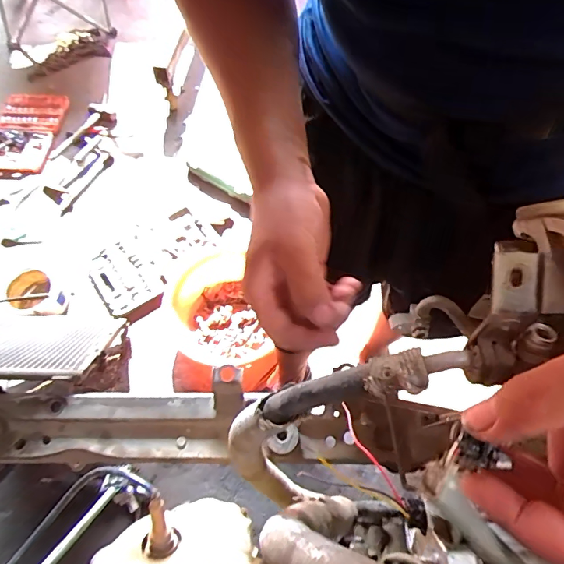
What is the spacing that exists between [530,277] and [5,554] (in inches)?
47.92

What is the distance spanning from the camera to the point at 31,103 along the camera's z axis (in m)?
1.62

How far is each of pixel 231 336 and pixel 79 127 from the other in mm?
989

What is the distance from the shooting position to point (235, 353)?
1.24 meters

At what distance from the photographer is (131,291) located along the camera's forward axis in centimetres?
131.4

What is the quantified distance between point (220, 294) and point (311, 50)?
3.041 ft

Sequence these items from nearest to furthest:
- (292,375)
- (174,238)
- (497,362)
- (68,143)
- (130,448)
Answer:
(497,362) → (130,448) → (292,375) → (174,238) → (68,143)

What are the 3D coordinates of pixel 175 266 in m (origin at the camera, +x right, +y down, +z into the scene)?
(-0.331, -0.047, 1.371)

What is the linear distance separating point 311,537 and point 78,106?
5.984ft

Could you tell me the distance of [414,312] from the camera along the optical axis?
17.32 inches

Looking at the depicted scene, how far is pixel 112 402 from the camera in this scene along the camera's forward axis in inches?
26.64

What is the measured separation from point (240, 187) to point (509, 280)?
132.2 centimetres

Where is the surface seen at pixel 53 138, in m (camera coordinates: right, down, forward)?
(-0.810, -0.509, 1.559)

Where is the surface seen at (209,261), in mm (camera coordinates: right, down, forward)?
(-220, -63, 1347)

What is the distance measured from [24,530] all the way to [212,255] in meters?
0.84

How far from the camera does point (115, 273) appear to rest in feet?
4.40

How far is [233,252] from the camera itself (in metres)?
1.42

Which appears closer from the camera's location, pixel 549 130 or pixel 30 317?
pixel 549 130

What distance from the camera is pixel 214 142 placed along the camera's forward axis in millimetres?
1594

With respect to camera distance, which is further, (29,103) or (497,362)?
(29,103)

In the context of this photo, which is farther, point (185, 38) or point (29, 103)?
point (185, 38)

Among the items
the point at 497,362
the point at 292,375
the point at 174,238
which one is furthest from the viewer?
the point at 174,238

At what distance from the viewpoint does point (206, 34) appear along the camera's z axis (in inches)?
14.52
